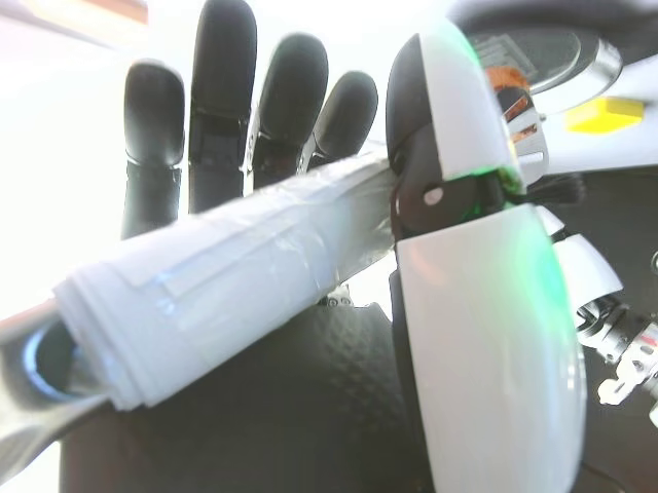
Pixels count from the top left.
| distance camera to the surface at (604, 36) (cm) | 19.5 |
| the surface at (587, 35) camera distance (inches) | 7.6 |
